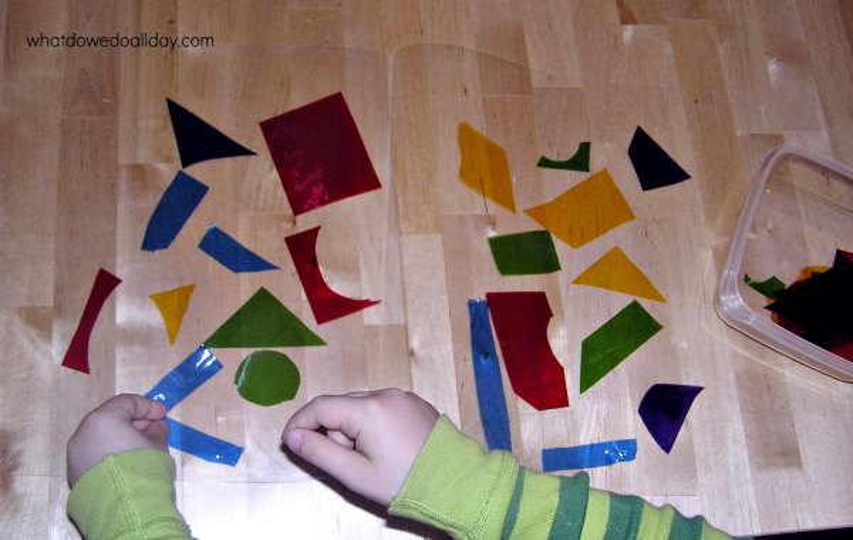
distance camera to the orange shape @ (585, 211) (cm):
84.7
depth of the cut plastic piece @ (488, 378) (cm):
80.3
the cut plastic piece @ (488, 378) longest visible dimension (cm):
9.4
